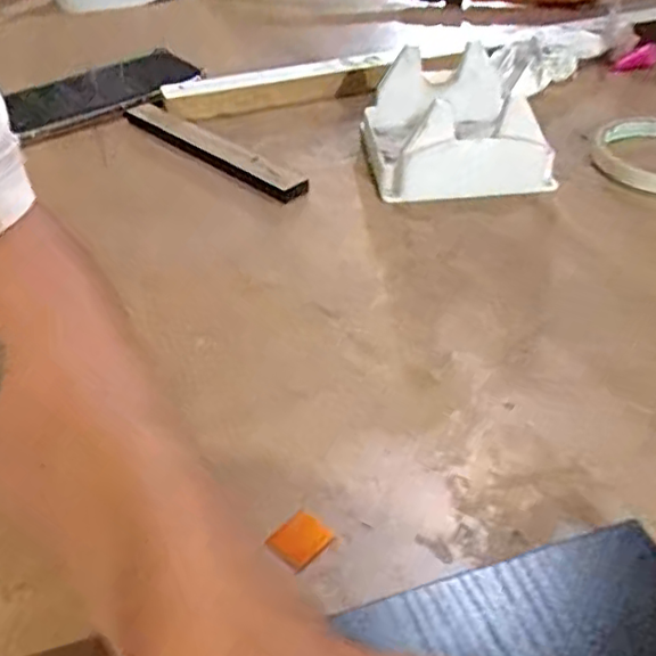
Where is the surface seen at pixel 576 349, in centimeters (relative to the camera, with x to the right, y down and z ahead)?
(11.2, 0.9, 30.7)

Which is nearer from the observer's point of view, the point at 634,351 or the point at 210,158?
the point at 634,351

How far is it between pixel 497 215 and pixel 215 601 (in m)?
0.305

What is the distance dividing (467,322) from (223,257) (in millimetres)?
140

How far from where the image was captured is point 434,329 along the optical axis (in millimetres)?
320

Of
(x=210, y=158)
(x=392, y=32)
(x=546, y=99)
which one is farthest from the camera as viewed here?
(x=392, y=32)

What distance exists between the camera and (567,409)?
28.1 centimetres

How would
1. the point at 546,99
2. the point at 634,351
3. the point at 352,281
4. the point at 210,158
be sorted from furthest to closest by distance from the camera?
the point at 546,99
the point at 210,158
the point at 352,281
the point at 634,351

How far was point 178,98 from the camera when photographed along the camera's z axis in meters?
0.507

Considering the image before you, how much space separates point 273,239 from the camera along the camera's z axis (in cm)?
39.0

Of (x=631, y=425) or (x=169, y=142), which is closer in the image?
(x=631, y=425)

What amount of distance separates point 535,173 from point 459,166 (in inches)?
1.82

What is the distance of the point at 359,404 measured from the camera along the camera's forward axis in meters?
0.287

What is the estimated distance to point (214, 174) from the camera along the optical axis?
447 millimetres

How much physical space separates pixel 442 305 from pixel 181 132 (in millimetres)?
249

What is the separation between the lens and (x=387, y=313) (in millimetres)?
333

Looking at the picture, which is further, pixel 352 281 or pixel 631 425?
pixel 352 281

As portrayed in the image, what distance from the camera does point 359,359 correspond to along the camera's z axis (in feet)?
1.004

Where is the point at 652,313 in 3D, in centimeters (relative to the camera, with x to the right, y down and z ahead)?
(15.2, -0.7, 32.1)

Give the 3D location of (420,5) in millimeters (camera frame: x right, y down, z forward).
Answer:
(96, -333, 704)

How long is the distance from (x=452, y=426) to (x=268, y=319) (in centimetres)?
10.5

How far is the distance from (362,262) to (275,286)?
52mm

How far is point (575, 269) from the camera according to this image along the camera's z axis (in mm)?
351
